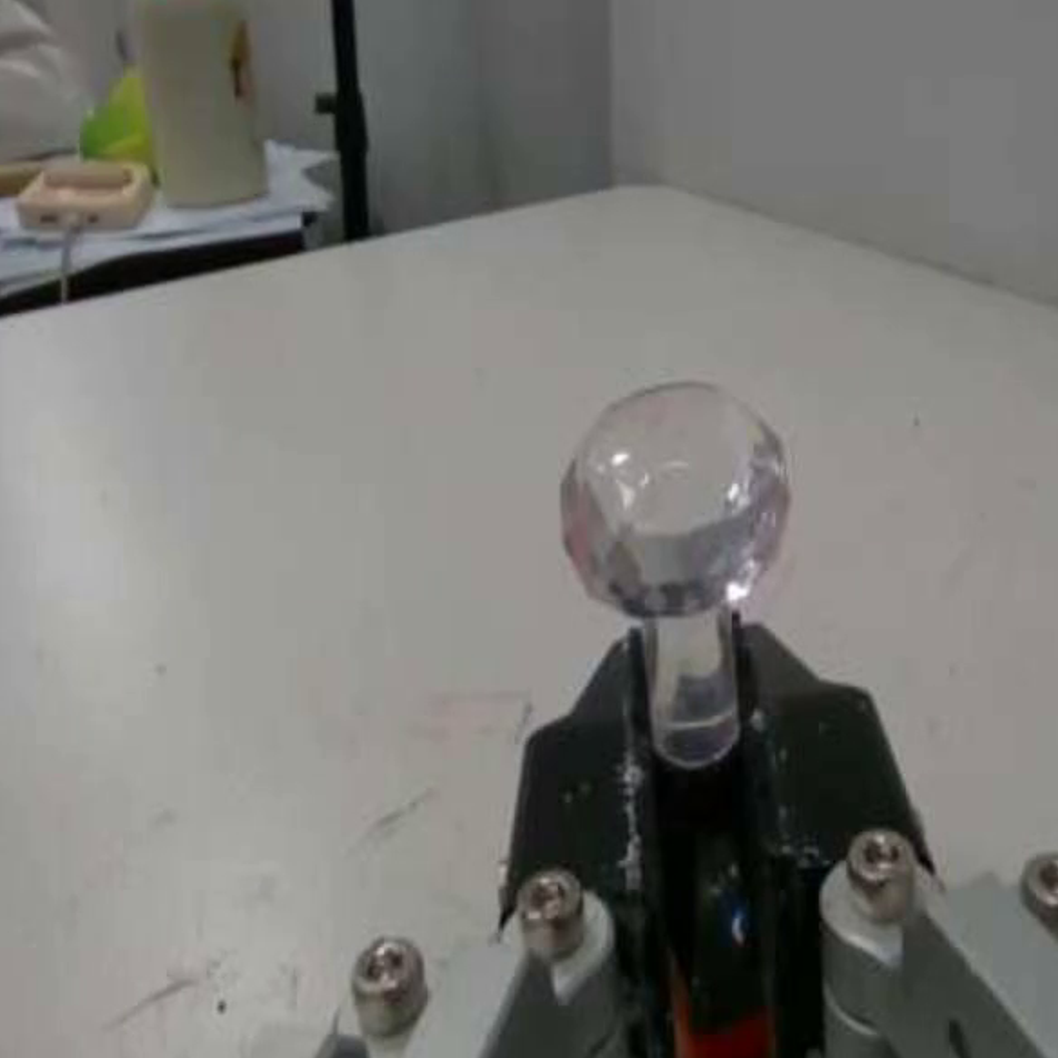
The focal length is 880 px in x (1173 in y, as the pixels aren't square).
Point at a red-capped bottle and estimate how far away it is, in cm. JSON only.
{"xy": [189, 57], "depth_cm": 70.3}
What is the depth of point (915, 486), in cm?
28.3
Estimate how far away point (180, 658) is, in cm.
21.6
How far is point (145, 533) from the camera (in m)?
0.26
